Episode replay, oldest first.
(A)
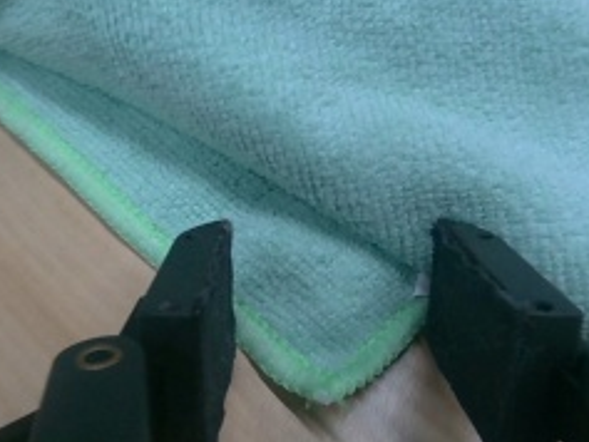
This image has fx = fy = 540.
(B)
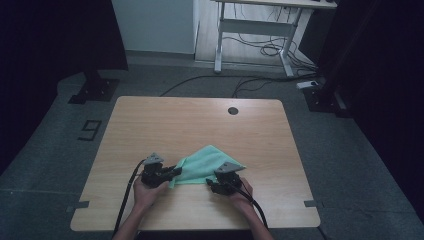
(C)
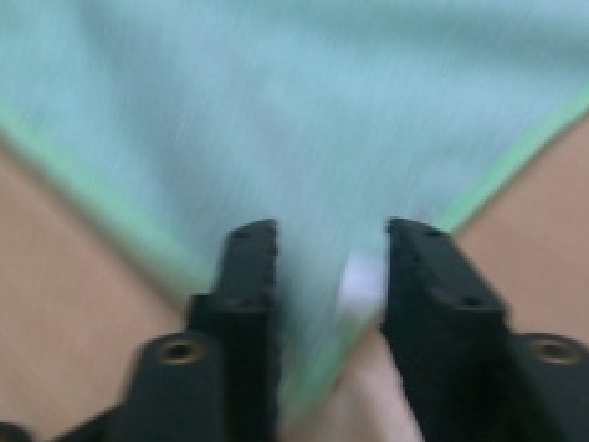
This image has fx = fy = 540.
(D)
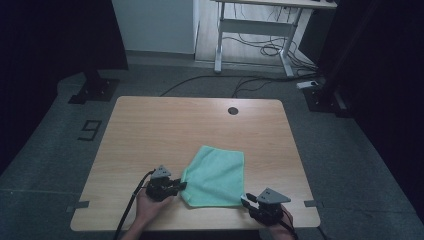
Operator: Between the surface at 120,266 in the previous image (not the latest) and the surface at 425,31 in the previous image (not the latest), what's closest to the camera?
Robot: The surface at 120,266 in the previous image (not the latest)
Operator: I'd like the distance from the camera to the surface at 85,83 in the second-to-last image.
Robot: Roughly 183mm
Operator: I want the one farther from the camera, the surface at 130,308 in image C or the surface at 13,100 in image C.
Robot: The surface at 13,100 in image C
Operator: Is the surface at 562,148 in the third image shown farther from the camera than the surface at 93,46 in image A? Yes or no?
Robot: Yes
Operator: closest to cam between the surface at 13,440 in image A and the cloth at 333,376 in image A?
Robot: The surface at 13,440 in image A
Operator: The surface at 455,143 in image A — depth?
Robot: Roughly 97mm
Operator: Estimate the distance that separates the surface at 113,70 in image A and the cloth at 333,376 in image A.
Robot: Roughly 75mm
